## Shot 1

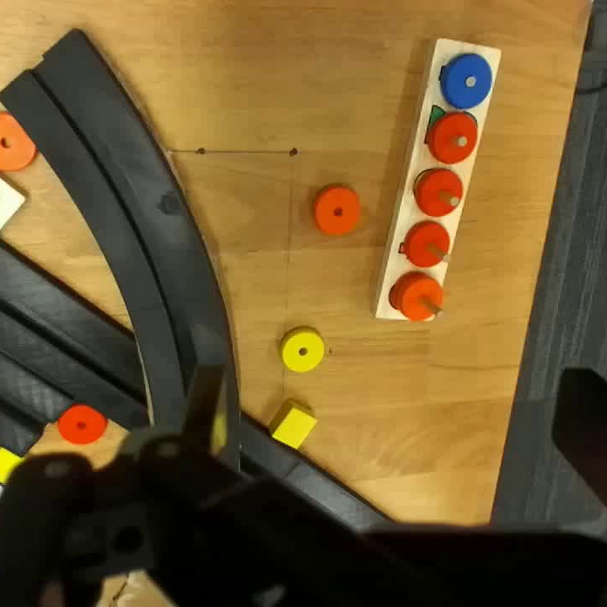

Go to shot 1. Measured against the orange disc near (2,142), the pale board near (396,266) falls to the right in the image.
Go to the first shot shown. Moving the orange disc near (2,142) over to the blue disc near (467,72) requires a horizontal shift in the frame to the right.
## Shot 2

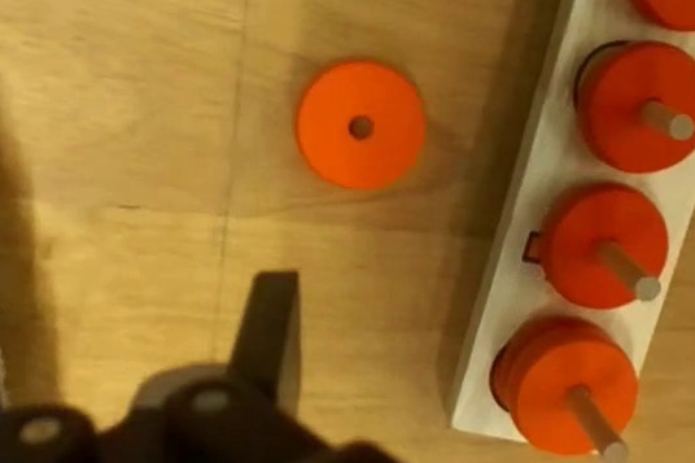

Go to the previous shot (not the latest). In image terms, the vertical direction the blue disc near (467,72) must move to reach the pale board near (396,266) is down.
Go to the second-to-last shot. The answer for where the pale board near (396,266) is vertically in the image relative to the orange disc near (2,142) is down.
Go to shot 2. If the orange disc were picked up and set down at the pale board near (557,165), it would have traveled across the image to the right.
